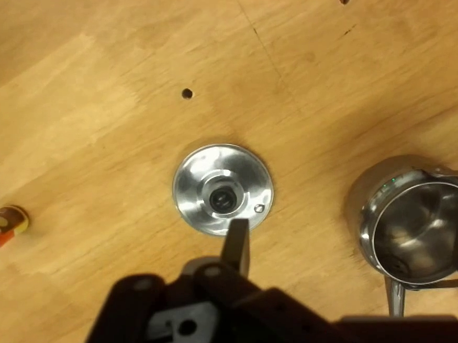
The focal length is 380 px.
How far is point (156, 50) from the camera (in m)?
0.329
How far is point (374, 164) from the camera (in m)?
0.379
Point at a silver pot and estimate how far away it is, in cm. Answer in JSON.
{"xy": [421, 225], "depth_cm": 39.9}
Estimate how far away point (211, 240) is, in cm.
39.3
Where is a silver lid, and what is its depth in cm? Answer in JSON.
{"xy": [223, 180], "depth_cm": 35.6}
